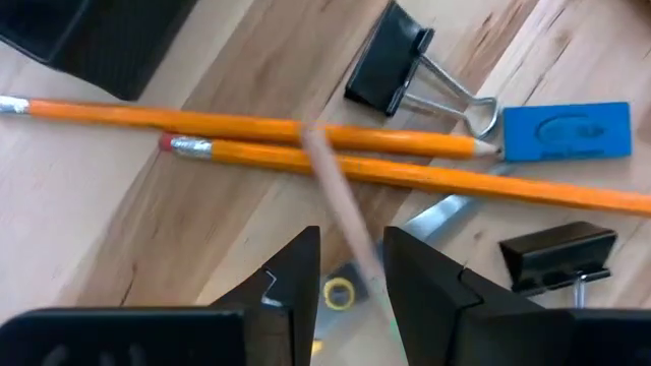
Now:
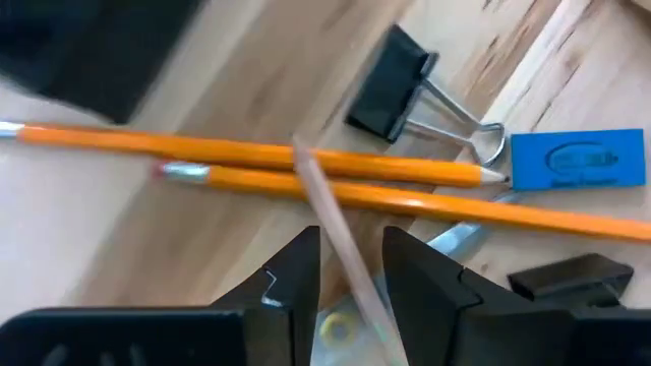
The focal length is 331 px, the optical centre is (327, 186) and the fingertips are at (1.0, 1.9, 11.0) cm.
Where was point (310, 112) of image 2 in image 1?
[310, 88]
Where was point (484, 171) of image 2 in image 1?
[478, 143]
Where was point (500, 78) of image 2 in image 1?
[494, 54]
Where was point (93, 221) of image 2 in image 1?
[101, 194]
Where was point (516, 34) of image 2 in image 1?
[509, 11]
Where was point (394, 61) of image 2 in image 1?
[391, 37]
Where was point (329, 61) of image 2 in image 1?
[327, 40]
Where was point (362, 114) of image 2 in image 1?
[361, 89]
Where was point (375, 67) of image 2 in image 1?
[373, 43]
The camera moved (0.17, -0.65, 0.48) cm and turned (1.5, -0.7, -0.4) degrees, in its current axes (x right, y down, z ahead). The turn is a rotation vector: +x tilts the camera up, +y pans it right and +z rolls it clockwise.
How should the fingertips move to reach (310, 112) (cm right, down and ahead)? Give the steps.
In image 1: (310, 88)
Lens distortion: small
Without the rotation = (310, 88) rotated by (-1.5, 0.7, 0.4) degrees = (315, 97)
Shift in y = 97 - 112 = -15 px
Pixels from centre = 97 - 186 = -89 px
Depth = (focal length * move down - pixels from centre * move ahead) / shift = (331 * (-0.65) - (-89) * 0.48) / (-15) = (-215.15 - (-42.72)) / (-15) = -172.43 / (-15) = 11.5 cm
Right of the camera = (x - centre x) * depth / focal length = (310 - 327) * 11.5 / 331 = -0.6 cm
Down from the camera = (y - centre y) * depth / focal length = (112 - 186) * 11.5 / 331 = -2.6 cm
Offset = (right, down, depth) - fingertips = (-0.6, -2.6, 11.5) - (1.0, 1.9, 11.0) = (-1.6, -4.5, 0.5) cm
Between the fingers? no
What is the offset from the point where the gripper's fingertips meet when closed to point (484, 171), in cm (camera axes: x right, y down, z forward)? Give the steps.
In image 1: (478, 143)
Lens distortion: small
Without the rotation = (478, 143) rotated by (-1.5, 0.7, 0.4) degrees = (483, 153)
Shift in y = 153 - 171 = -18 px
Pixels from centre = 153 - 186 = -33 px
Depth = (focal length * move down - pixels from centre * move ahead) / shift = (331 * (-0.65) - (-33) * 0.48) / (-18) = (-215.15 - (-15.84)) / (-18) = -199.31 / (-18) = 11.1 cm
Right of the camera = (x - centre x) * depth / focal length = (484 - 327) * 11.1 / 331 = 5.3 cm
Down from the camera = (y - centre y) * depth / focal length = (171 - 186) * 11.1 / 331 = -0.5 cm
Offset = (right, down, depth) - fingertips = (5.3, -0.5, 11.1) - (1.0, 1.9, 11.0) = (4.3, -2.4, 0.1) cm
Between the fingers? no
